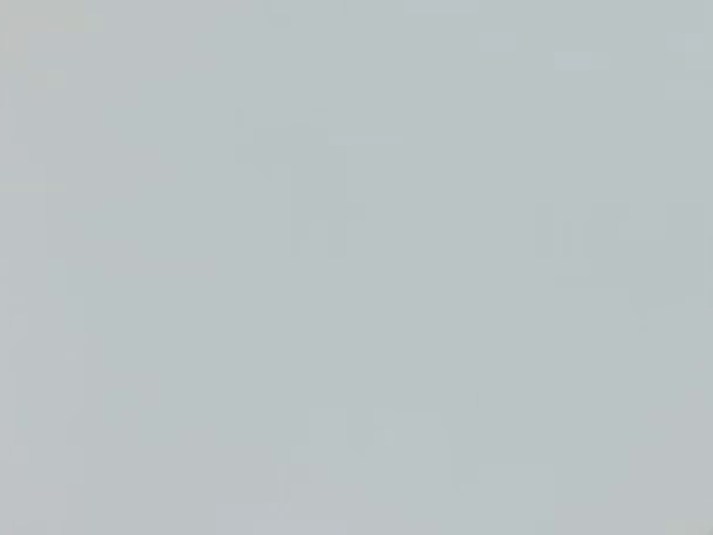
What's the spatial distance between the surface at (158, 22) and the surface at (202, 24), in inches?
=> 0.6
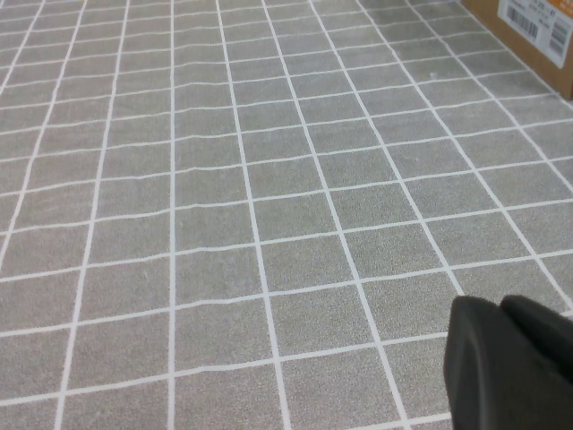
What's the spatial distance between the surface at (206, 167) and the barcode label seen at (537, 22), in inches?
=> 10.2
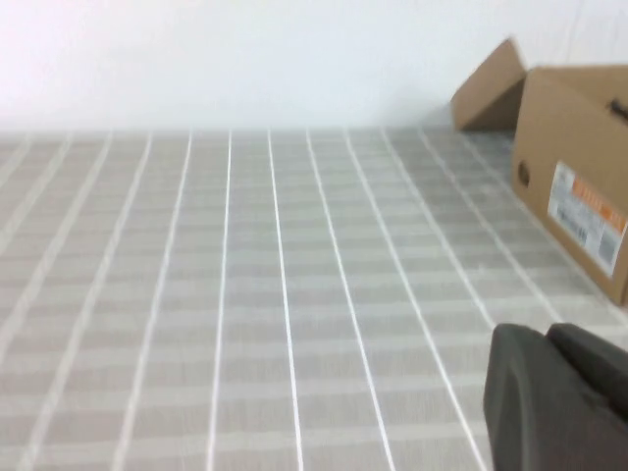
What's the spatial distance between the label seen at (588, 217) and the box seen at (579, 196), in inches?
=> 0.8
